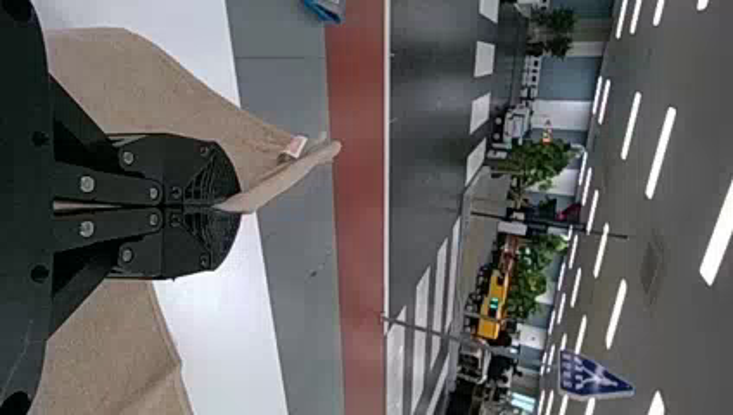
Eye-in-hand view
From where the picture was taken, the surface at (x=543, y=49) is about 11.90 m away.
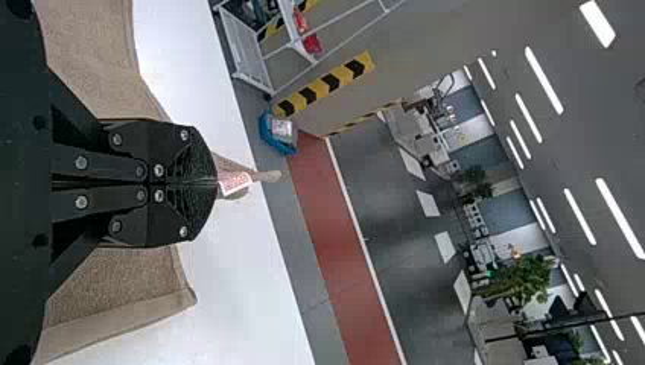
From where the picture was taken, the towel at (x=120, y=292) is about 0.24 m away.
